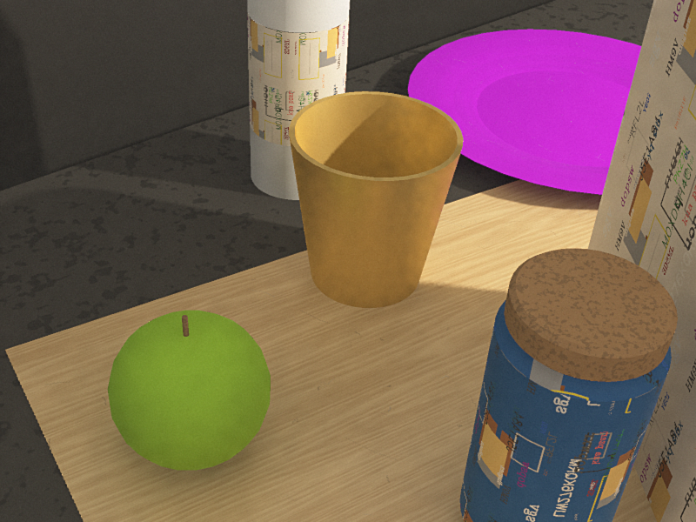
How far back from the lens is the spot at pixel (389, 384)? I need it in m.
0.462
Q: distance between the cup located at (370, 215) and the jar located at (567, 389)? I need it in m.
0.171
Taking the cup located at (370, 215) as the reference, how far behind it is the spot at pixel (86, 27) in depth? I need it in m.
0.216
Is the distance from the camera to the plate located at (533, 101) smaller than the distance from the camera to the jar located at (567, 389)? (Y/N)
N
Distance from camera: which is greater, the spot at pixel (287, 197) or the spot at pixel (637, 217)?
spot at pixel (287, 197)
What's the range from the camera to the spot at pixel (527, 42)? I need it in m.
0.762
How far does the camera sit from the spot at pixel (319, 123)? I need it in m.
0.503
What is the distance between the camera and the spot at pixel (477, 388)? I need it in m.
0.463
